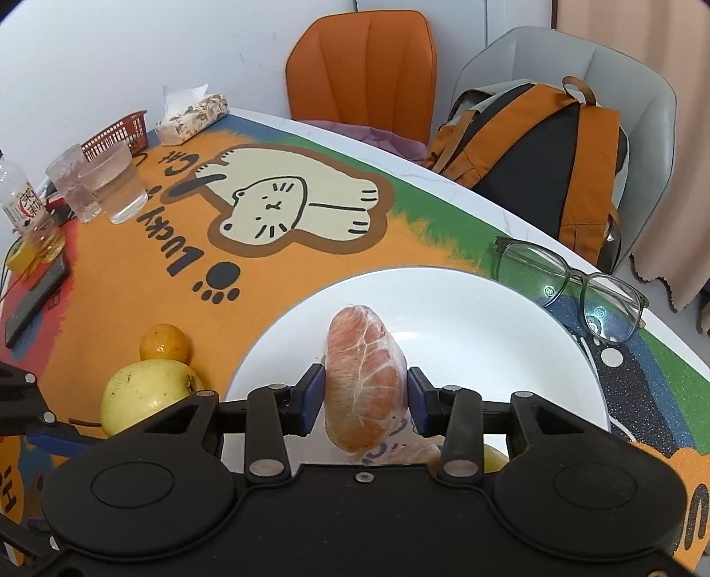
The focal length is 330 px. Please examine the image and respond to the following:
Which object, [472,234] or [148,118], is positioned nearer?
[472,234]

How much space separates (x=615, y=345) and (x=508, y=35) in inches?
25.32

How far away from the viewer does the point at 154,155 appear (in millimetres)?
525

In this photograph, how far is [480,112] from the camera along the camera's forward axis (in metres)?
0.510

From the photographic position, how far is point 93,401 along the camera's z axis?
20.6 centimetres

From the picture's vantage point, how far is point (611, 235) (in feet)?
1.289

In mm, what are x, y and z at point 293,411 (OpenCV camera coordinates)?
(-21, 36, 94)

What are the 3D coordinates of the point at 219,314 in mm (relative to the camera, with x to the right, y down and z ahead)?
(-118, 17, 251)

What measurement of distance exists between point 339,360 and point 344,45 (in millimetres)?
1018

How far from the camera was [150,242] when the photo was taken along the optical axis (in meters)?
0.331

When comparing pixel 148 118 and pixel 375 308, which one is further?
pixel 148 118

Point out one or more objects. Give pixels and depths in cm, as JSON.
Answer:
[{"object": "white plate", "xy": [510, 320], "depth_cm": 18.2}, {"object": "wrapped pomelo segment", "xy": [363, 377], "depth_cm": 13.5}]

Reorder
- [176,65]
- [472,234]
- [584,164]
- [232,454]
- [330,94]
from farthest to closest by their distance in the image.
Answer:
1. [330,94]
2. [176,65]
3. [584,164]
4. [472,234]
5. [232,454]

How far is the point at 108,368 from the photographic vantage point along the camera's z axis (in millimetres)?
227

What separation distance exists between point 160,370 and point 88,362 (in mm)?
167

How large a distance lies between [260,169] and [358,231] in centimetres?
19.5

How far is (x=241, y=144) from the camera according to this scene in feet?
1.516

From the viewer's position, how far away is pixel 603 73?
0.377m
